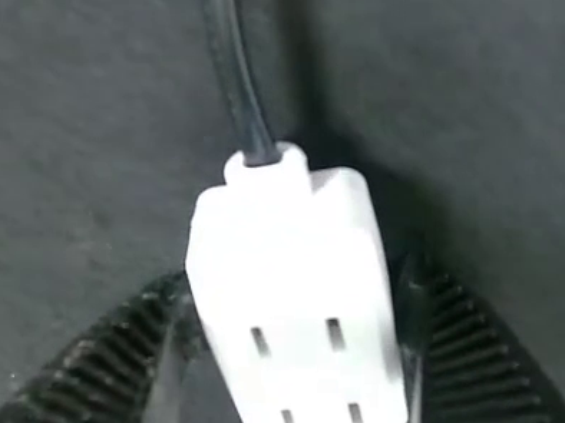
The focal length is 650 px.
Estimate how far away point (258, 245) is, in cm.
10.6
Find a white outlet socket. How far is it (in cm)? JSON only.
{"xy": [298, 304], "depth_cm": 10.9}
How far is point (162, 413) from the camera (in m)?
0.103
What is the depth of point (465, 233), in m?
0.131
